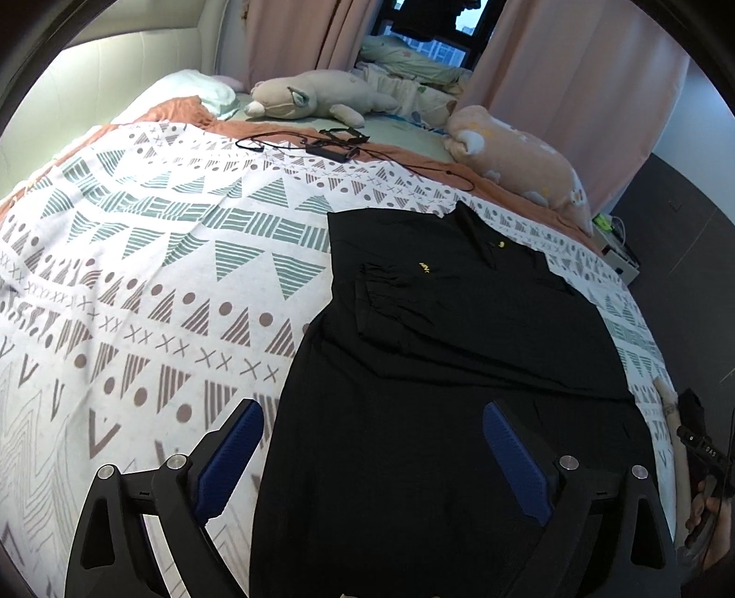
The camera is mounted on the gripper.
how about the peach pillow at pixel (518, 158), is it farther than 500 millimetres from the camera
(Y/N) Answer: Y
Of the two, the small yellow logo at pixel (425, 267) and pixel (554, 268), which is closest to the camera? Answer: small yellow logo at pixel (425, 267)
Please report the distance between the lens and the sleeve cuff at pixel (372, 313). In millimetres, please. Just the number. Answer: 301
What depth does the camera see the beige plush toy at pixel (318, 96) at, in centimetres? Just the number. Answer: 81.3
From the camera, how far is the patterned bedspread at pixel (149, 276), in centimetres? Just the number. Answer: 27.2
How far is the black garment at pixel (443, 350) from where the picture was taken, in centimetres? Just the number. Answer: 29.2
